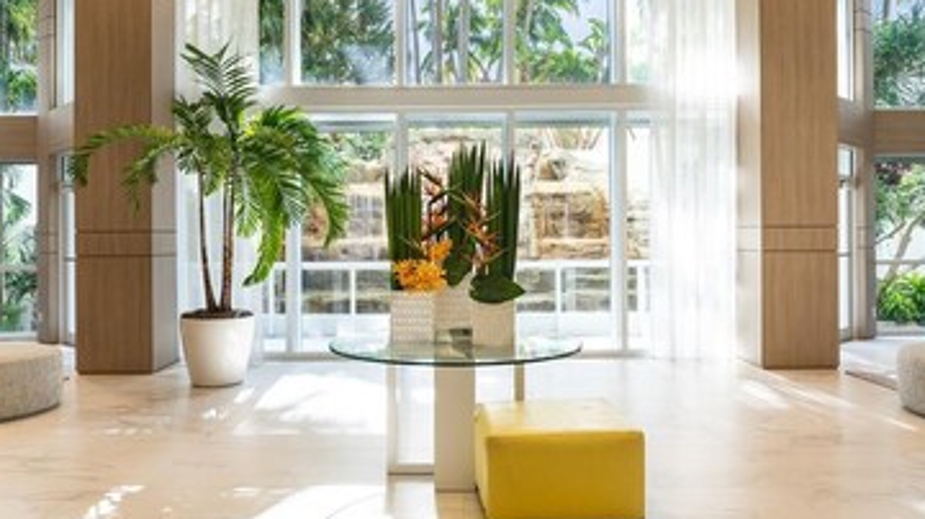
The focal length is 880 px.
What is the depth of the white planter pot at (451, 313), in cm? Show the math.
Edges: (463, 276), (463, 338)
True size ~ 32.8 cm
Size in pixels = 338 - 276 = 62 px
Distance from the camera = focal length * true size / size in pixels = 880 * 32.8 / 62 = 465.5 cm
